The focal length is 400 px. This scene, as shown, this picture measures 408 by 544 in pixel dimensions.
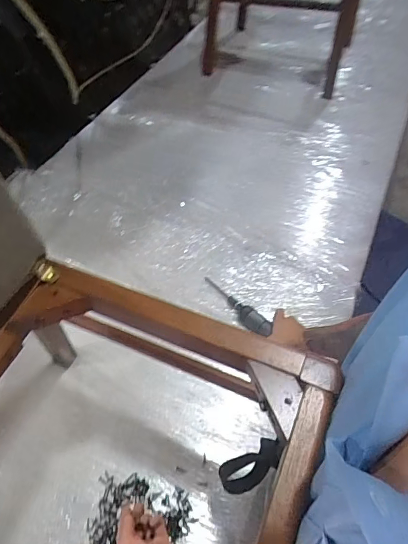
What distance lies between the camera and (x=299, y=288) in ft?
3.10

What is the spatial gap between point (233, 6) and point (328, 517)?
1636mm

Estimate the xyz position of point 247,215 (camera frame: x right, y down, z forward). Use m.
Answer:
(0.121, -0.157, 1.103)

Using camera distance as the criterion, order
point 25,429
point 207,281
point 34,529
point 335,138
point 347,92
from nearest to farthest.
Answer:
point 34,529, point 25,429, point 207,281, point 335,138, point 347,92

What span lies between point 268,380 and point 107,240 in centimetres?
72.4

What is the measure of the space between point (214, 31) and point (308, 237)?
0.95 meters

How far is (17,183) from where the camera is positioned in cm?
110.7

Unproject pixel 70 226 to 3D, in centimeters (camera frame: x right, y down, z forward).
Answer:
(-34.3, -11.7, 102.8)

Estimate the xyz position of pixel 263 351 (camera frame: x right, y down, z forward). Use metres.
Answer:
(0.061, 0.080, 0.406)

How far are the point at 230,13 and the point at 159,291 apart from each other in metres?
1.17

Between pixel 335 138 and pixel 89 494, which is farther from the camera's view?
pixel 335 138

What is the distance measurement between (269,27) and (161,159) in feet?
2.73

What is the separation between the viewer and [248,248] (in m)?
1.00

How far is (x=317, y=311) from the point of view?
0.91m

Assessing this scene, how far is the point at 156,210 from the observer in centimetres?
109.7

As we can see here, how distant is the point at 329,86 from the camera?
1.45 metres

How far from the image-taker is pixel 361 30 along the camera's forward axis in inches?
65.97

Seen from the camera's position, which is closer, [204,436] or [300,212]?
[204,436]

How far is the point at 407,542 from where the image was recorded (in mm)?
184

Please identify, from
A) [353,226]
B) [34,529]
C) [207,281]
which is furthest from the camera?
[353,226]

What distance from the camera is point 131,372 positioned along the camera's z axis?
827 millimetres

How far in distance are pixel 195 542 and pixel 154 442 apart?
17.2 centimetres
